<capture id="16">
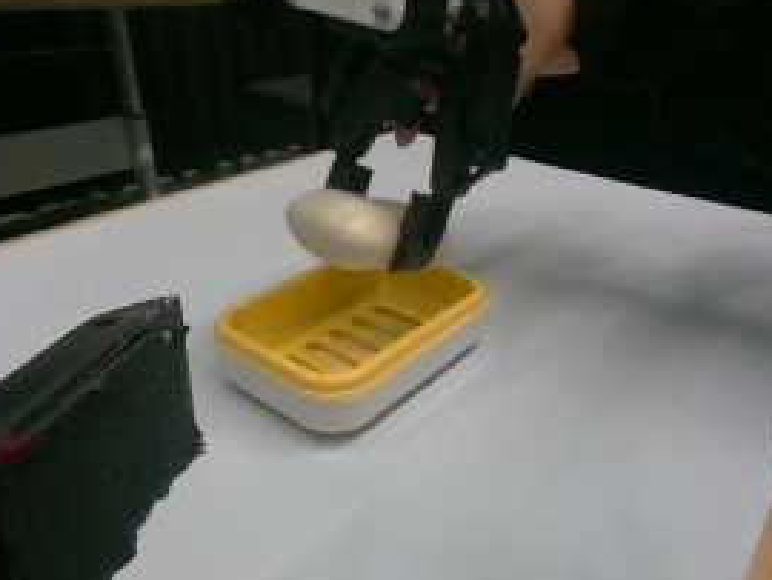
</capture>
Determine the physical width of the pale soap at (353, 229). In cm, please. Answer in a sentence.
That'd be about 3.2 cm.
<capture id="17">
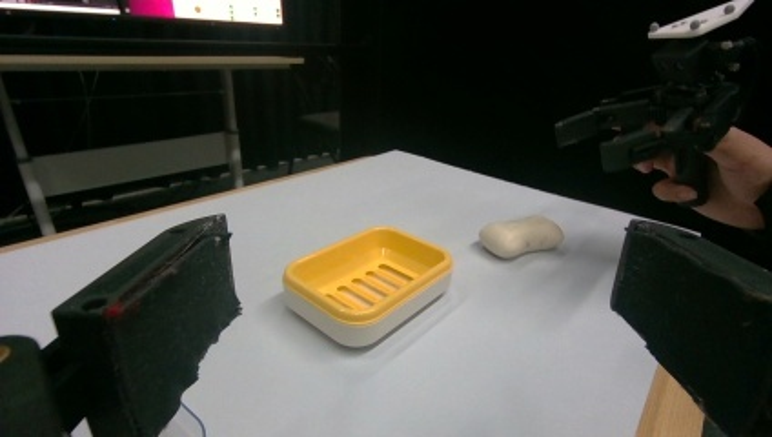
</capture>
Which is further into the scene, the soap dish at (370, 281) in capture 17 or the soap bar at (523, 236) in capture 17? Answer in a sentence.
The soap bar lies farther out.
